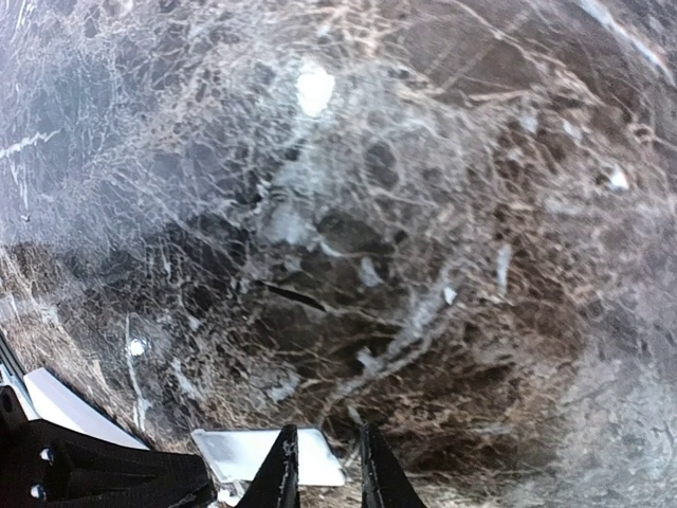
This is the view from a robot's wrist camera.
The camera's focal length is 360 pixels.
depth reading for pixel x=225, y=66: 0.088 meters
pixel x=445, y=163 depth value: 0.071 meters
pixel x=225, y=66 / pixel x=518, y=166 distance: 0.079 meters
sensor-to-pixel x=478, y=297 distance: 0.075 meters
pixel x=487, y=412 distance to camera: 0.079 meters
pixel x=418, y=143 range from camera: 0.073 meters
